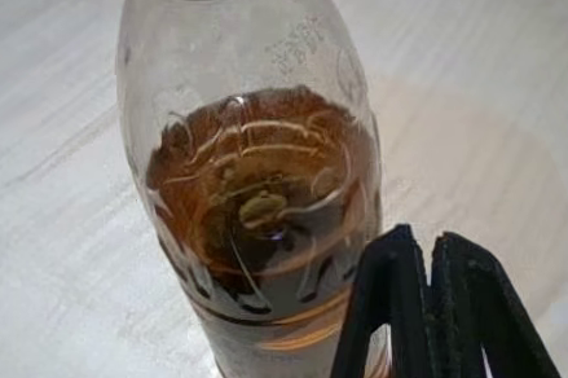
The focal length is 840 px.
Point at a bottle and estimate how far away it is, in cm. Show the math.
Pixel: (242, 137)
Endpoints: (125, 147), (370, 109)
Size in the image = √((370 - 125)² + (147 - 109)²) = 248 px
Actual size ≈ 6.2 cm
Distance = focal length × actual size / size in the image = 840 × 6.2 / 248 = 21.0 cm
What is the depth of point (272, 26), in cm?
18.1
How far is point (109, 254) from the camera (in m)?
0.379
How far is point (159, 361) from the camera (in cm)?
35.1
